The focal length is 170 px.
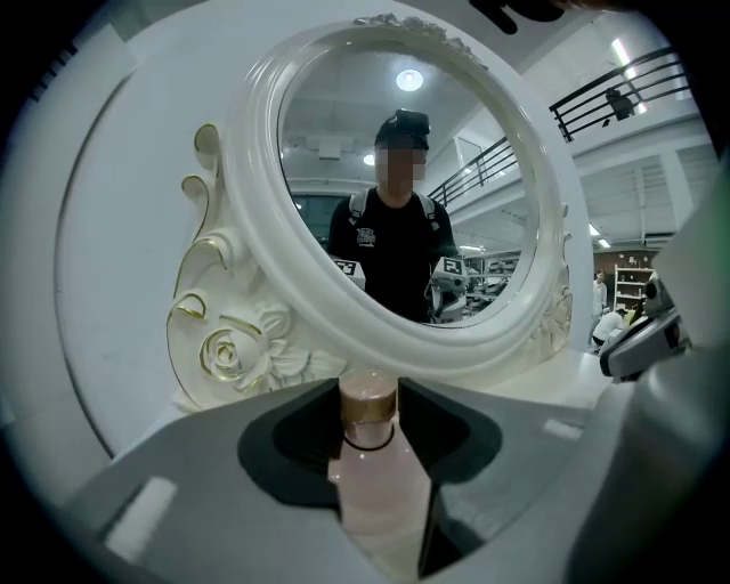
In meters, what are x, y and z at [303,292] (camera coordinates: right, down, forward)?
(-0.048, -0.002, 0.126)

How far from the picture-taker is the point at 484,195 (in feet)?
8.660

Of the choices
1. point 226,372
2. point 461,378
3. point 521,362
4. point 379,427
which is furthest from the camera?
point 521,362

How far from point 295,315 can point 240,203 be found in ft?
0.338

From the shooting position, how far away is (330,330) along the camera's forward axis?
13.3 cm

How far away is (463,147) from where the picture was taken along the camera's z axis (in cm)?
283.4

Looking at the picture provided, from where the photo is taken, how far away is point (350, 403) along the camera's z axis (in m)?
0.079

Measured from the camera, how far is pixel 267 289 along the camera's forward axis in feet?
0.413

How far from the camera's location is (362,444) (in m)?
0.085

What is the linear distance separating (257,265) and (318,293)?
5.5cm

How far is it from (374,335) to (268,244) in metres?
0.111

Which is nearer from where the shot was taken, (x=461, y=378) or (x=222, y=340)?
(x=222, y=340)

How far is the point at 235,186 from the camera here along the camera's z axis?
0.108 meters

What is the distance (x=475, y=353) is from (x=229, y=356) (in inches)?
9.35

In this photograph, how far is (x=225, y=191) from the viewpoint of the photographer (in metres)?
0.109

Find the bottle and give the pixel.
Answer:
[371,469]

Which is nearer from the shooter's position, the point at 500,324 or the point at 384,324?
the point at 384,324

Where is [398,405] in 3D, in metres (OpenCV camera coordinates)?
(0.018, 0.063, 0.087)
